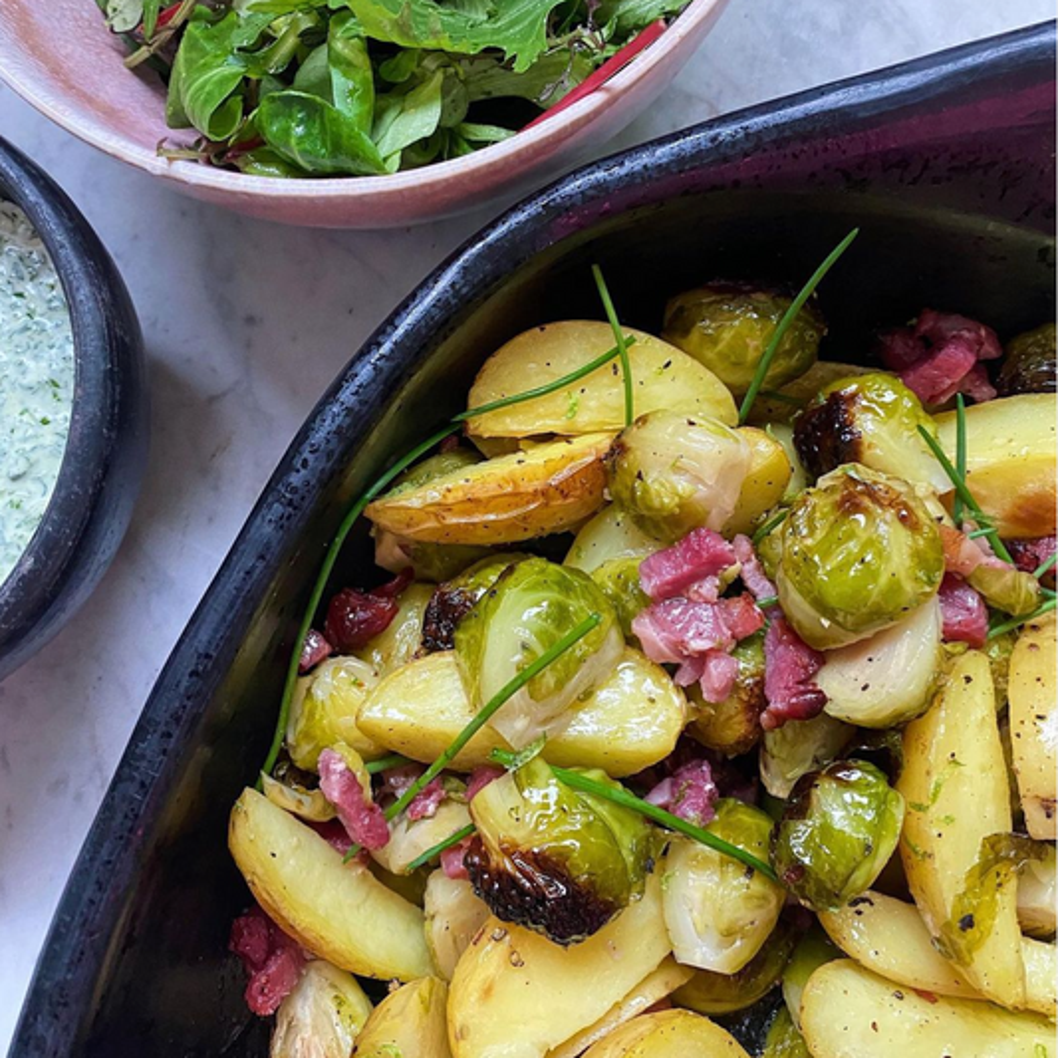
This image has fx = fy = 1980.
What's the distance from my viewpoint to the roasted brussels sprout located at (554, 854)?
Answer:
0.353 meters from the camera.
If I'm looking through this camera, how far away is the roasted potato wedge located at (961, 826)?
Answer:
Roughly 0.357 meters from the viewpoint.
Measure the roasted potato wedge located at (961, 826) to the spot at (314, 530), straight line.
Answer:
roughly 0.134 meters
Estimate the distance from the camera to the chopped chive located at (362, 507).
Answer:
0.390 meters, roughly.
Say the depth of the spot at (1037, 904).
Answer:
0.364 meters.
